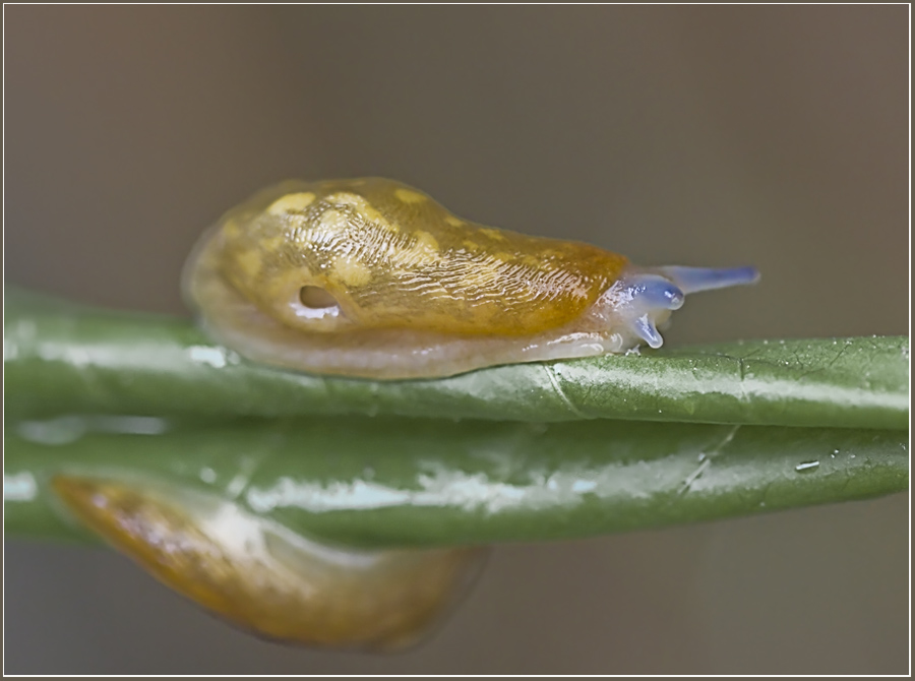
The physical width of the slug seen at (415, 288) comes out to 8 mm.
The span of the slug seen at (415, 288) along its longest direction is 24 mm.
